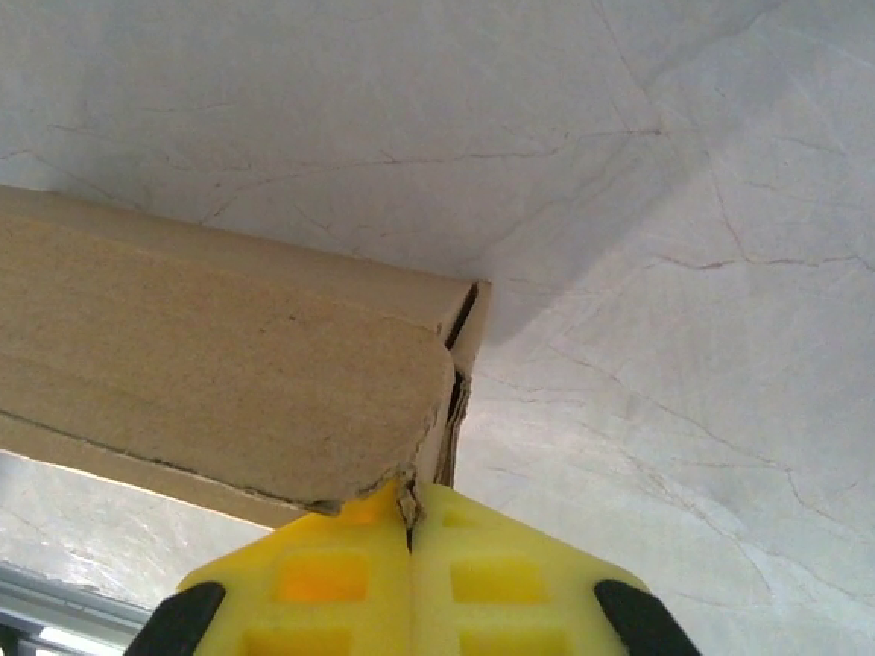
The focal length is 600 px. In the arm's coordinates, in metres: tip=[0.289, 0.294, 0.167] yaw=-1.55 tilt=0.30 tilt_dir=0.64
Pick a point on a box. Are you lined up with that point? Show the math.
Box: at (178, 368)
Going straight down, the gripper lands at: (474, 299)
Error right in the picture ≈ -0.042 m
Error up in the picture ≈ 0.020 m (measured in the arm's xy plane; from this camera angle, the point appears below the landing spot)
Picture right, in the arm's axes = (cos(yaw), sin(yaw)) = (cos(-1.55), sin(-1.55)) = (0.021, -1.000)
Picture up, in the arm's axes = (-sin(yaw), cos(yaw)) = (1.000, 0.021)
Move = error right * picture right + error up * picture up = -0.042 * (0.021, -1.000) + 0.020 * (1.000, 0.021) = (0.019, 0.042) m
Target = tip + move = (0.289, 0.294) + (0.019, 0.042) = (0.308, 0.336) m
Length of the move = sqrt(0.019^2 + 0.042^2) = 0.046 m
Lined up (within 0.02 m)? 0.046 >= 0.02, so no
